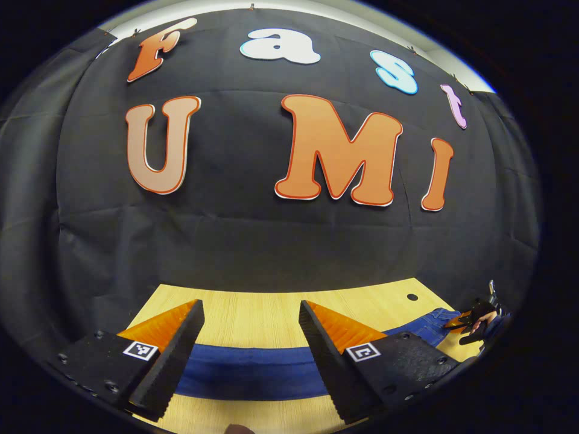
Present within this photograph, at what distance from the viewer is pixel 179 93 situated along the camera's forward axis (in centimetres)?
34.9

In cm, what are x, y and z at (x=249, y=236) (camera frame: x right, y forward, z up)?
(-11.6, 55.8, -6.6)

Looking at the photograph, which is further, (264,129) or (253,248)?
(253,248)

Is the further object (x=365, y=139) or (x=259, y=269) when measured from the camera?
(x=259, y=269)

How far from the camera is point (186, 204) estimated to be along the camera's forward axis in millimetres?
485

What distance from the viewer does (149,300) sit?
0.488 metres

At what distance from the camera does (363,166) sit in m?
0.505

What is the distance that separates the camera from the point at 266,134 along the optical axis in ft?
1.466

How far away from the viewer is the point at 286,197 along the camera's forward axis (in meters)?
0.517

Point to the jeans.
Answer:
(247, 371)

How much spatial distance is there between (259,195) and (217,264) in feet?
0.989

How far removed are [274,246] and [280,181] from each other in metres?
0.228

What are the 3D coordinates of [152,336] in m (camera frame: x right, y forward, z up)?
(-0.073, 0.068, -0.078)

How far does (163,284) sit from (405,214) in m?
0.941

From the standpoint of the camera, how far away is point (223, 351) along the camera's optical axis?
36.3 cm

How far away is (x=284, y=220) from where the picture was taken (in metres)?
0.553

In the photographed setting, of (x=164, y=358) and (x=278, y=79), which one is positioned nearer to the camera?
(x=164, y=358)

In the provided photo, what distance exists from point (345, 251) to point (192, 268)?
537 millimetres
